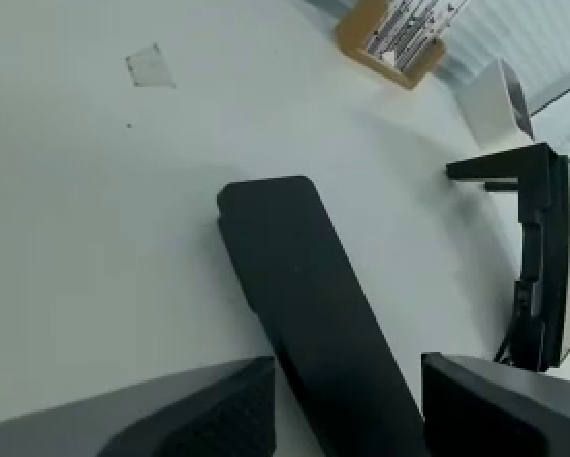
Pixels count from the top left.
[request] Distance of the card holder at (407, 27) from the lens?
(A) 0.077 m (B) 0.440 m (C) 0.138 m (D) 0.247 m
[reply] (D) 0.247 m
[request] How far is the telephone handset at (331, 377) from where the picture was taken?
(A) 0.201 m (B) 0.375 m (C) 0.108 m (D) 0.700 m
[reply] (C) 0.108 m
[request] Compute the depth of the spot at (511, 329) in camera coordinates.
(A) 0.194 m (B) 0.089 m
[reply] (A) 0.194 m
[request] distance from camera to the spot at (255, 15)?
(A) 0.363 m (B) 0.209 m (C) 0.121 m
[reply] (B) 0.209 m
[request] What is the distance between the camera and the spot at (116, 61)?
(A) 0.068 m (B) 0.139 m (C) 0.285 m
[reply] (B) 0.139 m
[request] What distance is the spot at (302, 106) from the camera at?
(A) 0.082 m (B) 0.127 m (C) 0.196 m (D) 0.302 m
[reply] (C) 0.196 m
